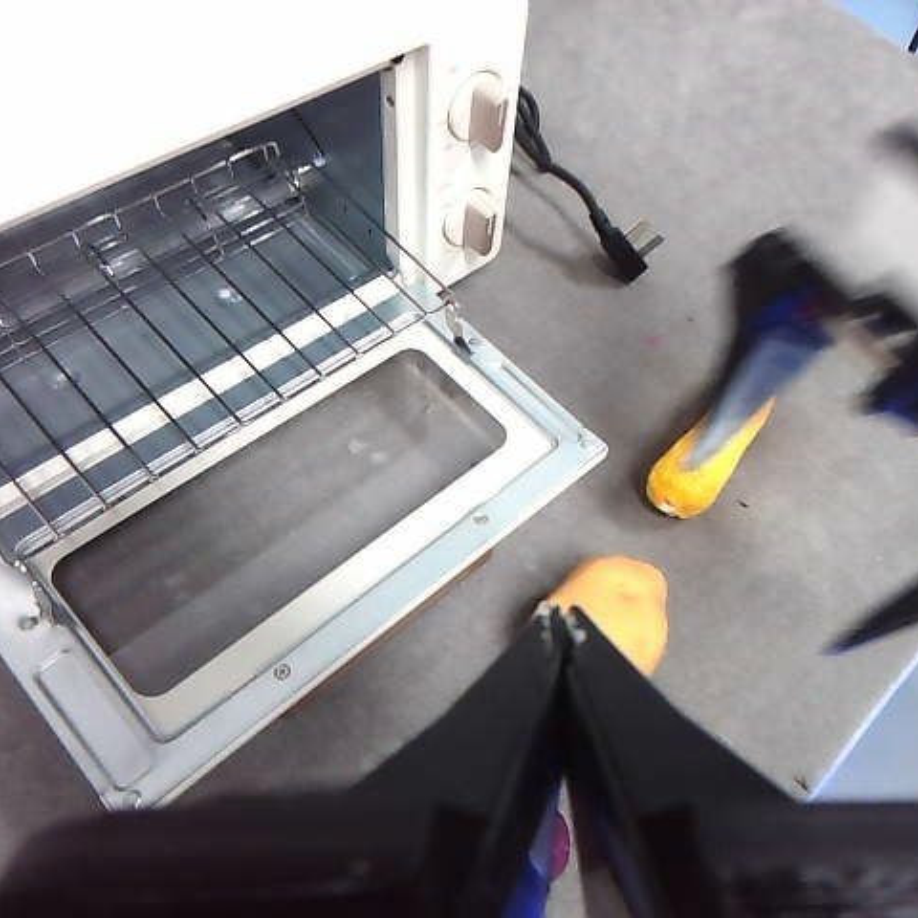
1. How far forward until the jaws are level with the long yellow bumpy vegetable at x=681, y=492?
0.354 m
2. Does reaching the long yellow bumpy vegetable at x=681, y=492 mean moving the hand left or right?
right
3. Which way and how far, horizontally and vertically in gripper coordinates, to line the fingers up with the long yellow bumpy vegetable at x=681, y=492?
right 0.068 m / down 0.120 m
